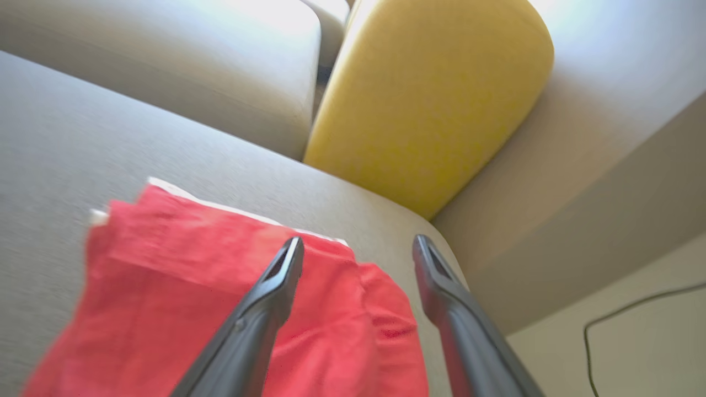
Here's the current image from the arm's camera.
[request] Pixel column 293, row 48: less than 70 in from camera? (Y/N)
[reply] Y
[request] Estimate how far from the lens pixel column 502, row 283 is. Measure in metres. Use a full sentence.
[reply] Measured from the camera, pixel column 502, row 283 is 0.421 m away.
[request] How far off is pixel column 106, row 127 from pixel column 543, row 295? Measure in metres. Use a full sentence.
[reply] The direct distance between pixel column 543, row 295 and pixel column 106, row 127 works out to 0.633 m.
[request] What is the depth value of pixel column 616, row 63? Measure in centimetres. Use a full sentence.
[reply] Seen from the camera, pixel column 616, row 63 lies at a depth of 31.5 cm.
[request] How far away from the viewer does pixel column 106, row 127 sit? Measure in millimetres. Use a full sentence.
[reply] The camera sees pixel column 106, row 127 at a depth of 274 mm.
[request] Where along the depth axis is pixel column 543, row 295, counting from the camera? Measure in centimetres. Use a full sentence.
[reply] From where the picture was taken, pixel column 543, row 295 is about 43.6 cm away.
